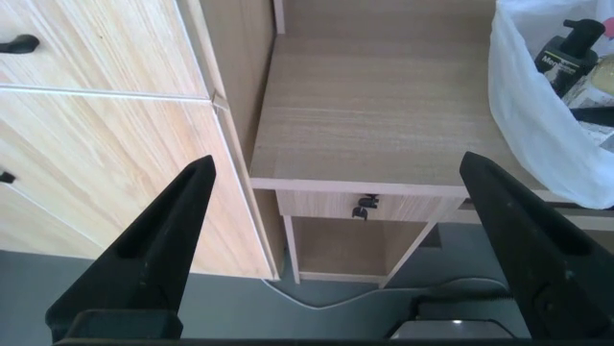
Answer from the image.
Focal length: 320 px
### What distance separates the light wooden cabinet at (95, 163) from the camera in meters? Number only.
0.500

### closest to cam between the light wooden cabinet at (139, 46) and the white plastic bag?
light wooden cabinet

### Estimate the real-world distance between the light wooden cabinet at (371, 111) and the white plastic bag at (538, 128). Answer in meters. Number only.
0.218

